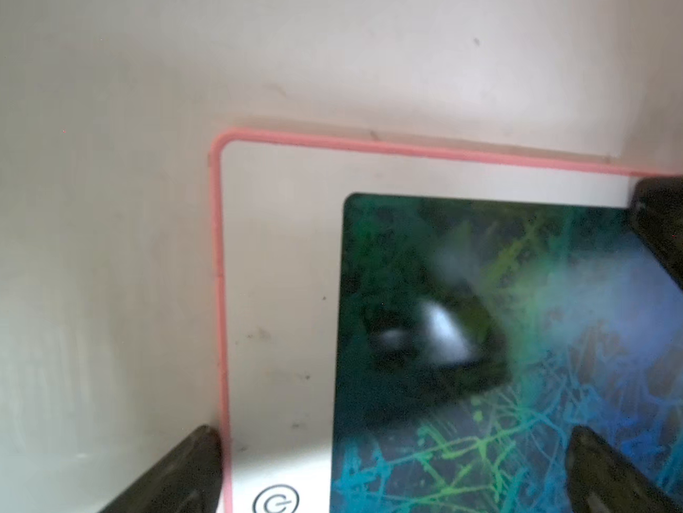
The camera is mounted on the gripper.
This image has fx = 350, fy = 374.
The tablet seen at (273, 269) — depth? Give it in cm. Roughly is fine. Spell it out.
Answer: eight centimetres
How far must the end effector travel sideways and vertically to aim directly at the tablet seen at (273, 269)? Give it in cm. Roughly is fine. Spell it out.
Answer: left three centimetres; up five centimetres
